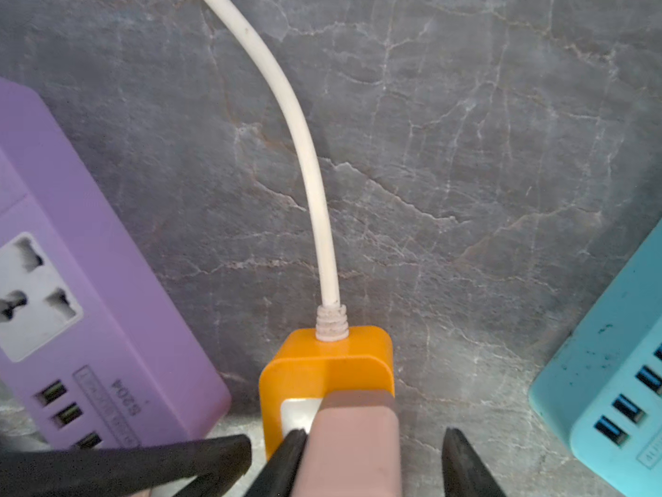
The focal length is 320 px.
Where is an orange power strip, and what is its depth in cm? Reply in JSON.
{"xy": [323, 372], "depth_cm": 11.2}
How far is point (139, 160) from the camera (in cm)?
13.6
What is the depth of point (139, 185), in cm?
13.7
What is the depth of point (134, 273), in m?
0.131
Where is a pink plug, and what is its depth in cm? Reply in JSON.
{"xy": [347, 474], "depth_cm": 7.4}
